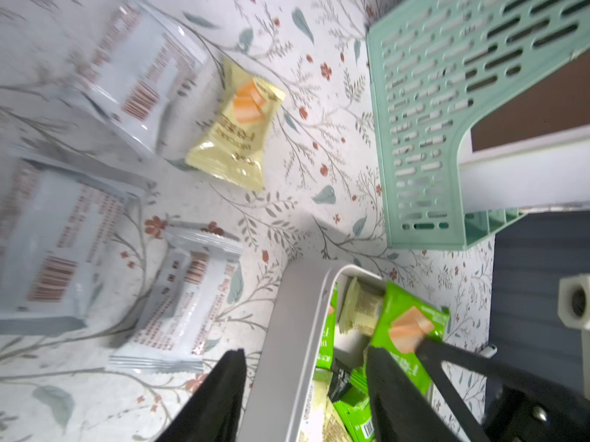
Question: Which side of the small green packet seen at (353, 406), right or left from the camera's view, is nearer to the pale yellow packet seen at (228, 152) for a hand to reach in?
Answer: left

Question: If a divider were set up midway between the pale yellow packet seen at (228, 152) and the small green packet seen at (353, 406), which compartment would the small green packet seen at (353, 406) end up in, from the camera's view: right or left?
Answer: right

